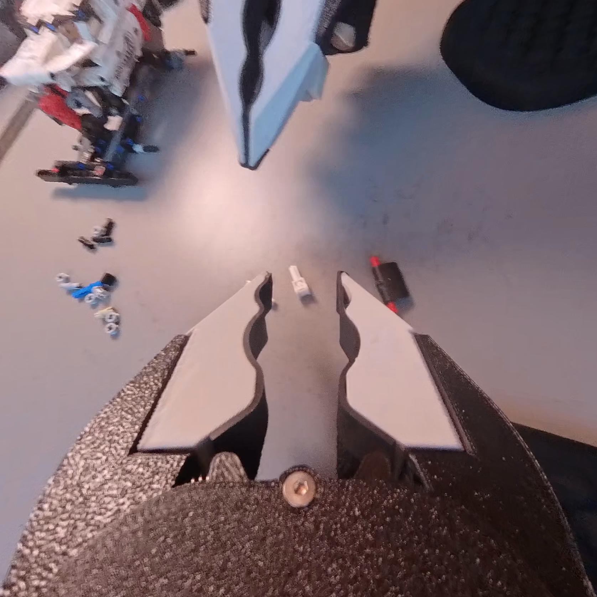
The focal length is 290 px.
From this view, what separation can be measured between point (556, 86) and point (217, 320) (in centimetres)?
25.3

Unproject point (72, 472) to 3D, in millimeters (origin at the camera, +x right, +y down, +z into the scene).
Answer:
(-46, 35, 58)

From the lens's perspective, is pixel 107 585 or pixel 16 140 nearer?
pixel 107 585

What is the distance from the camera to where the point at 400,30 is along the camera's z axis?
0.255 meters

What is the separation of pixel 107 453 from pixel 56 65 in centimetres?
27.2

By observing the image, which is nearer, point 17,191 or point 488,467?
point 488,467

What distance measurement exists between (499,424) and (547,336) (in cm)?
11.4

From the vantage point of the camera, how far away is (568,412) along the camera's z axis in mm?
131

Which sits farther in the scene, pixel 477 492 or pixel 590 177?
pixel 590 177

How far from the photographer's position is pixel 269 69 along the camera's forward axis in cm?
14.4

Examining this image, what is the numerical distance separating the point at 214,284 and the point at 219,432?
14.8 cm

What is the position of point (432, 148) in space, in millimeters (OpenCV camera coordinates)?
(95, -105, 203)

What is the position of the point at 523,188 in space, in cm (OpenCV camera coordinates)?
(14.0, -6.8, 17.7)

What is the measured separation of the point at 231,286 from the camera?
0.198m

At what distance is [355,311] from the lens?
0.350 ft

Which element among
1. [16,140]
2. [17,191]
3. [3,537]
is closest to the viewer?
[3,537]

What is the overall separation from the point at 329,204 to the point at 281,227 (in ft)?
0.123

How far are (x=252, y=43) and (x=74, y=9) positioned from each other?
16.0 centimetres

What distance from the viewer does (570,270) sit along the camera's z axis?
0.503 feet

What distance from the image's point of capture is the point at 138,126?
268mm

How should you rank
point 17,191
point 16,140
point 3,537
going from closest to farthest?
point 3,537 → point 17,191 → point 16,140

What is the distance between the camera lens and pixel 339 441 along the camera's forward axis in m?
0.146

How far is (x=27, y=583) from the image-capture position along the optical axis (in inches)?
1.71
